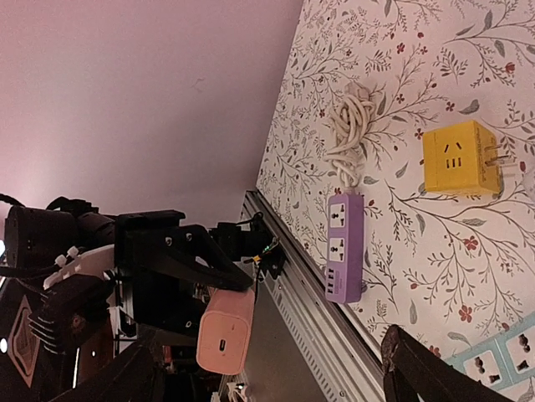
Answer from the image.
the pink plug sideways correction ... 2.4 centimetres left.
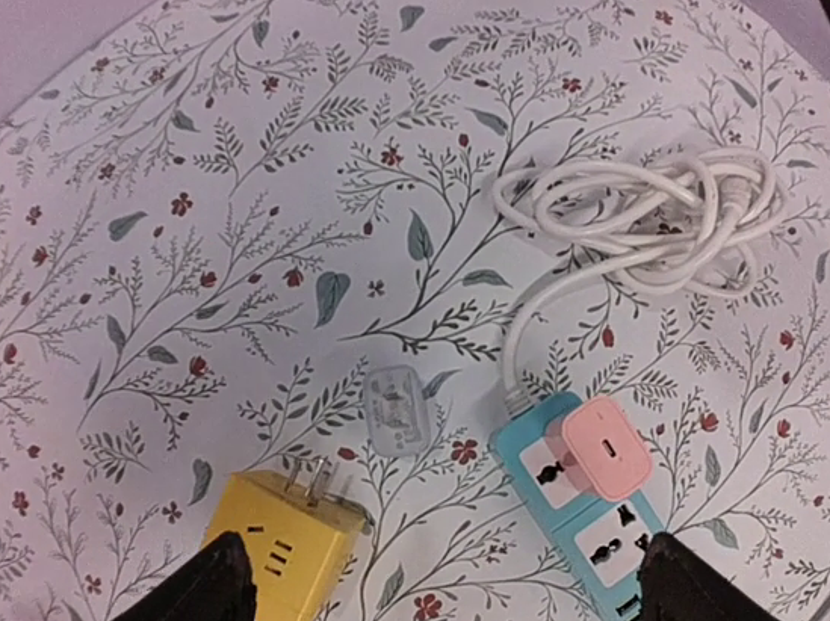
the teal power strip sideways correction ... 7.9 centimetres right.
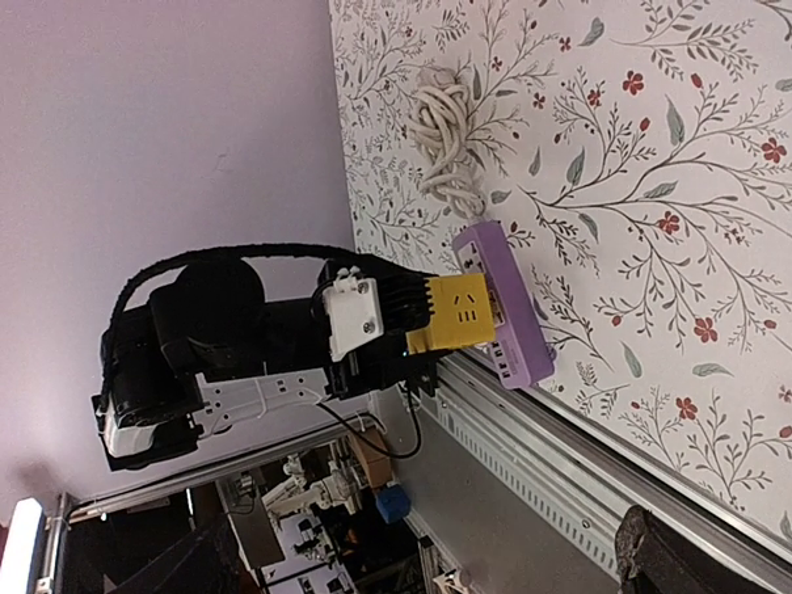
the plug sideways correction ... 3.1 centimetres right.
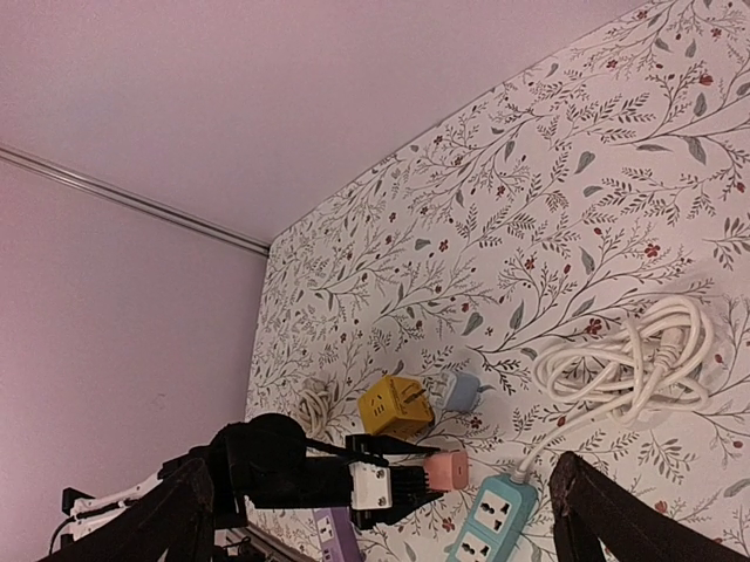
the yellow adapter at 393,406 sideways correction ... 1.8 centimetres right.
